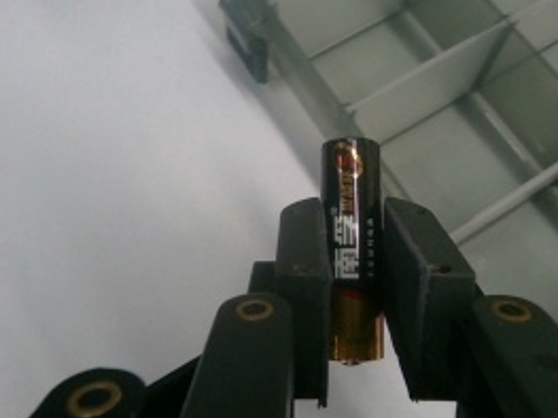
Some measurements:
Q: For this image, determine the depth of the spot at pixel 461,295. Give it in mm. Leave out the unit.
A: 71
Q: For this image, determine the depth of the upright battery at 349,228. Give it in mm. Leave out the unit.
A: 95
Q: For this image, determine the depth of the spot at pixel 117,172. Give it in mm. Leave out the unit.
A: 190
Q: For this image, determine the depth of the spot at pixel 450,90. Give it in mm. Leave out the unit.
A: 171
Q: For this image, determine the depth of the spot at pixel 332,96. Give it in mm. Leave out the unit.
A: 143
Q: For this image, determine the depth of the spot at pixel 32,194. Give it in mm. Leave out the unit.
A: 191
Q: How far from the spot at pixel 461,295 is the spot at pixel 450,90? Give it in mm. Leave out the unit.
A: 121
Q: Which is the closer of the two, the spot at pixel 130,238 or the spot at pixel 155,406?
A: spot at pixel 155,406
